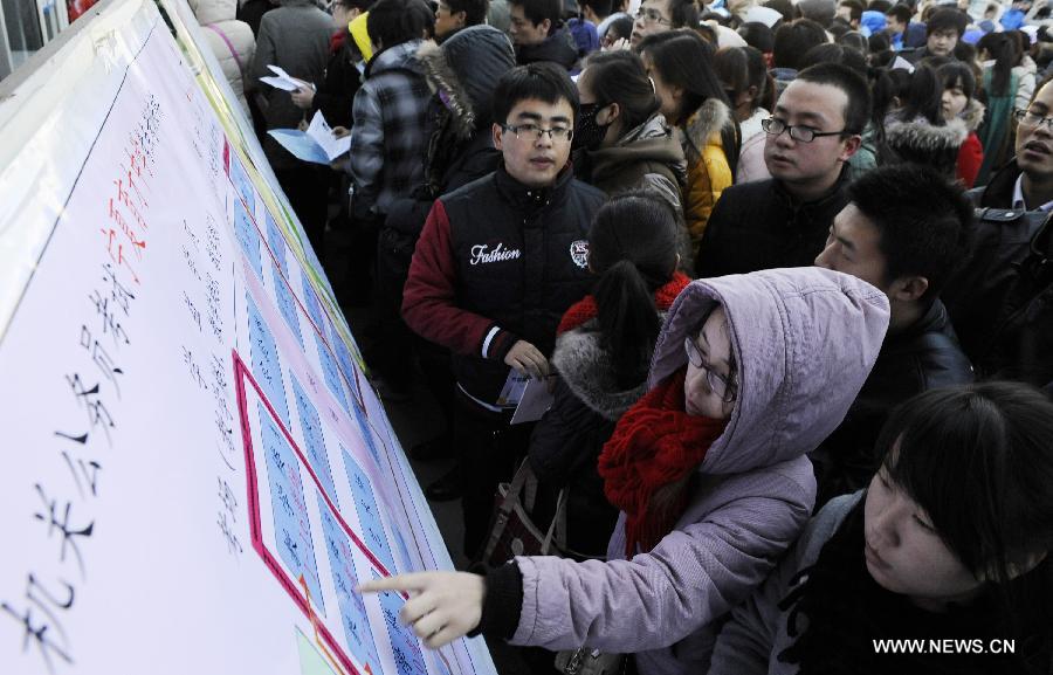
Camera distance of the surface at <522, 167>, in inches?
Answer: 90.6 inches
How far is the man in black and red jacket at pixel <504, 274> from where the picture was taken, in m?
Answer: 2.314 meters
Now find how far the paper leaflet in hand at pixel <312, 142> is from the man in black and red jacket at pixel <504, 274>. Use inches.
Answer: 59.8 inches
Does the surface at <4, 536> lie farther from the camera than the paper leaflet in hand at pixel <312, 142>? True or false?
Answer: false
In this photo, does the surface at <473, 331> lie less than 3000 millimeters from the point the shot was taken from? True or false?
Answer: true
